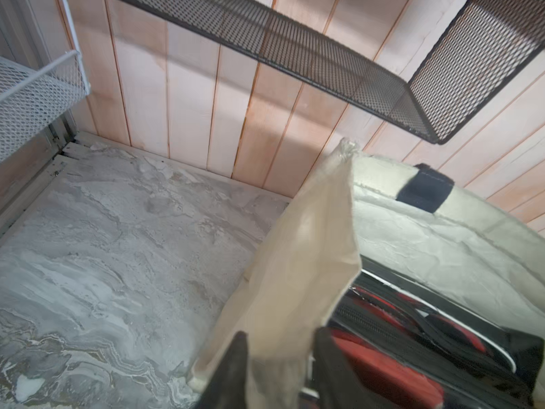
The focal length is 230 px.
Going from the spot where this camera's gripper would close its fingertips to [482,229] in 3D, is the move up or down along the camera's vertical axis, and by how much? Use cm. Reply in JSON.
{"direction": "up", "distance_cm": 3.3}

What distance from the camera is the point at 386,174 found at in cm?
15.2

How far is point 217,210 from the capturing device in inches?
15.36

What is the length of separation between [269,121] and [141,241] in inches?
9.77

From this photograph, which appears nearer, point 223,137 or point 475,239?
point 475,239

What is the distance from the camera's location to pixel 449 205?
0.549 ft

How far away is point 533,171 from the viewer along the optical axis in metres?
0.361

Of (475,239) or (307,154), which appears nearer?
(475,239)

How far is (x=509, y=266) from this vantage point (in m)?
0.187

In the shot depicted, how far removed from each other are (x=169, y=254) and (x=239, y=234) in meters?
0.106

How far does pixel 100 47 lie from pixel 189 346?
0.378 m

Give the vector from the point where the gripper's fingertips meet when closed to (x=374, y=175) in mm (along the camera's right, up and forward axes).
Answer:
(65, 70, 58)

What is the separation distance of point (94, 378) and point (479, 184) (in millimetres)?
608

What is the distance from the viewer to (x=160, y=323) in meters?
0.280

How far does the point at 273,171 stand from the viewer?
429 millimetres

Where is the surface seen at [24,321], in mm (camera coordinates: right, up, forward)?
(-259, -115, 248)

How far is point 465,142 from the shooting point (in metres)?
0.345

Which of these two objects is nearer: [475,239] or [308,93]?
[475,239]

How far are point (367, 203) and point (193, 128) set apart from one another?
31.2 cm

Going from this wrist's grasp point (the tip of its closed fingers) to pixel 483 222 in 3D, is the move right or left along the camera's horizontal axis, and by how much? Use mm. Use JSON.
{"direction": "right", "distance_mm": 162}

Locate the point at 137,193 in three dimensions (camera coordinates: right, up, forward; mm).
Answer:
(-209, 15, 366)

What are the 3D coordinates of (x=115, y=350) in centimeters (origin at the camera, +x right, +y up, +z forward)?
(-17.1, -14.9, 25.5)

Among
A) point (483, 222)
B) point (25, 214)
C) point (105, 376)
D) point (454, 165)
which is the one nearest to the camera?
point (483, 222)

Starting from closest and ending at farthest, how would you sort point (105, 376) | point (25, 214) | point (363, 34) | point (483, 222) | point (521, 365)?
point (483, 222) → point (521, 365) → point (105, 376) → point (363, 34) → point (25, 214)

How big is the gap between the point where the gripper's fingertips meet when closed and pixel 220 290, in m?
0.245

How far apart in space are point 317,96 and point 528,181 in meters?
0.395

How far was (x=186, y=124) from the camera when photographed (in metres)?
0.383
